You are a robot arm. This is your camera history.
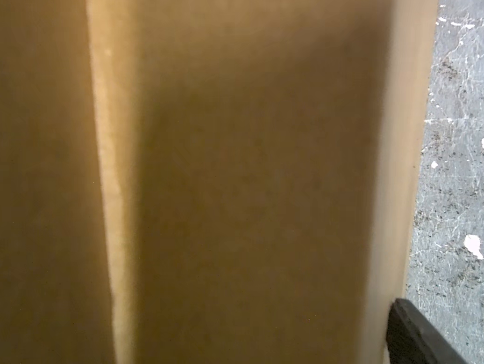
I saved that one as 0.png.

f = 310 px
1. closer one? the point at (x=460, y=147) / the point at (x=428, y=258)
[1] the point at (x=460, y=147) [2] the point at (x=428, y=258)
1
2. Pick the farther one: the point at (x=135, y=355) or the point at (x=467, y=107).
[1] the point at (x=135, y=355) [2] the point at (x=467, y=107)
2
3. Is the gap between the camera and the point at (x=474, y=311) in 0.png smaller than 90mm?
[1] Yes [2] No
2
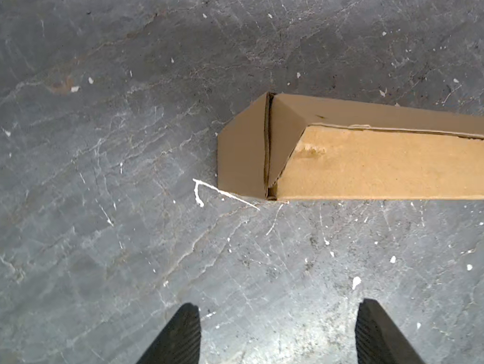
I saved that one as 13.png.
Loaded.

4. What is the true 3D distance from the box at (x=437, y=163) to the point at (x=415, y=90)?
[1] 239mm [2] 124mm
1
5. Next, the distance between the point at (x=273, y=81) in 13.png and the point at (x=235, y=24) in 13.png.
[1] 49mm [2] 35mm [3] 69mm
3
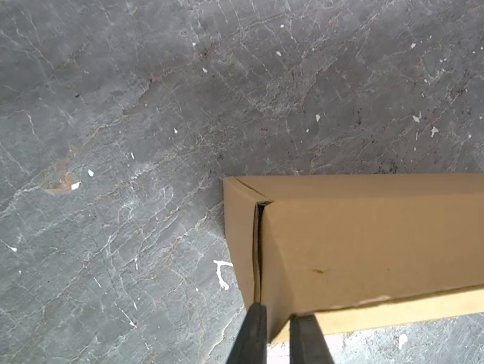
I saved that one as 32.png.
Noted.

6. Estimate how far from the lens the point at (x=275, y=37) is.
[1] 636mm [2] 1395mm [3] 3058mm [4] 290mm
4
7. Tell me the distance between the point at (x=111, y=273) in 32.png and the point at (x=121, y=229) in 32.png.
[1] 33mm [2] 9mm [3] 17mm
1
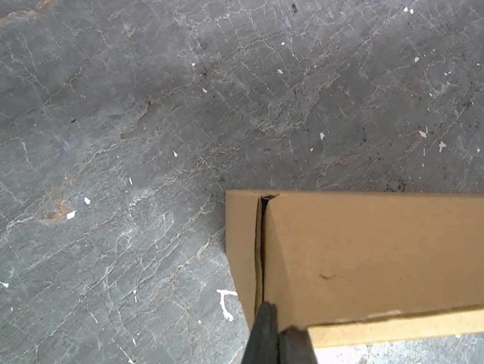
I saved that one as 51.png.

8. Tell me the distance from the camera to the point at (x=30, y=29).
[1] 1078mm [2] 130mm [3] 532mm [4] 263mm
4
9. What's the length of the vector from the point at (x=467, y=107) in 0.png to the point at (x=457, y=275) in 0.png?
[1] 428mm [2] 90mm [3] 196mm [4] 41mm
2
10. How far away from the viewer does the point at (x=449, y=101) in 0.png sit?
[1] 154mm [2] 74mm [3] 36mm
1
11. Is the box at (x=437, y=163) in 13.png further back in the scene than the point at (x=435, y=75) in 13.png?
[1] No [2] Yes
1
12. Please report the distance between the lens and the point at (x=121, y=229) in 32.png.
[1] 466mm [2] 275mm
2
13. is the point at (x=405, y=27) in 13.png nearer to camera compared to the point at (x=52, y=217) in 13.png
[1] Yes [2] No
2
